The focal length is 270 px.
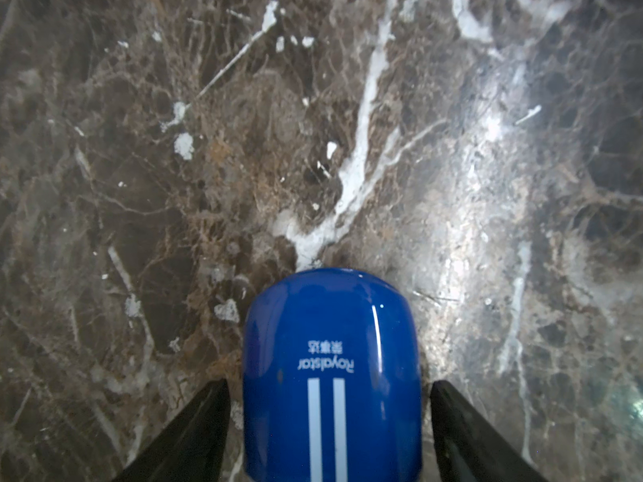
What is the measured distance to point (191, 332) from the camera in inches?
4.34

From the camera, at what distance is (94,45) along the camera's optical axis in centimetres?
10.9

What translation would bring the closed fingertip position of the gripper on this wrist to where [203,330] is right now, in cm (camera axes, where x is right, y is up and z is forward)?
(-5.0, 1.6, 1.4)

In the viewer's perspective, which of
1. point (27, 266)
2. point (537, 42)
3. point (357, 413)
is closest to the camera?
point (357, 413)

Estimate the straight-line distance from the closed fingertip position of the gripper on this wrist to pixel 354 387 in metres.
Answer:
0.027

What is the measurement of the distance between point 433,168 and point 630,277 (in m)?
0.081

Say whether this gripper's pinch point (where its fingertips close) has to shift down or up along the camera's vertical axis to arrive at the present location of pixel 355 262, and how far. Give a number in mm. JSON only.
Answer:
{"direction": "up", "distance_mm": 42}

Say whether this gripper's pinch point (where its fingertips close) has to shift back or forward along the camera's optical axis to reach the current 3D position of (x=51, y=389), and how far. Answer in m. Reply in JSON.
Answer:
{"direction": "forward", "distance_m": 0.021}

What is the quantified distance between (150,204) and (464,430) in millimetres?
128

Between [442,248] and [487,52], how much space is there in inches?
2.72

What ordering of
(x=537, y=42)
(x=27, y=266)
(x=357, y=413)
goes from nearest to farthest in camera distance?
(x=357, y=413)
(x=537, y=42)
(x=27, y=266)

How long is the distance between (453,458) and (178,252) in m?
0.116

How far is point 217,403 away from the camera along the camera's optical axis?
0.087m

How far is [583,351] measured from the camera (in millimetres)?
98

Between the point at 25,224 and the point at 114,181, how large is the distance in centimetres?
4.3

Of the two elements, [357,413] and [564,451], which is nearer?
[357,413]

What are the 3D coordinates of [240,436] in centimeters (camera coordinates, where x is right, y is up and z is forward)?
(-3.2, -7.4, 11.0)

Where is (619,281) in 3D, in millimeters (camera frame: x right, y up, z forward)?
(109, -14, 96)

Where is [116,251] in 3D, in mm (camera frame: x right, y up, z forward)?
(-83, -4, 112)

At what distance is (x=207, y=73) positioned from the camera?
106 mm

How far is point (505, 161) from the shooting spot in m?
0.098

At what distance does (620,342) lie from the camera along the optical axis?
9.7 centimetres

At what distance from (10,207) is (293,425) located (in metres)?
0.141

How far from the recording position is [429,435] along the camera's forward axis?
0.341 feet

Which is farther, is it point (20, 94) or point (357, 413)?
point (20, 94)

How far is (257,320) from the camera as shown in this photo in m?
0.084

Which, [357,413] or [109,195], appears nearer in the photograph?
[357,413]
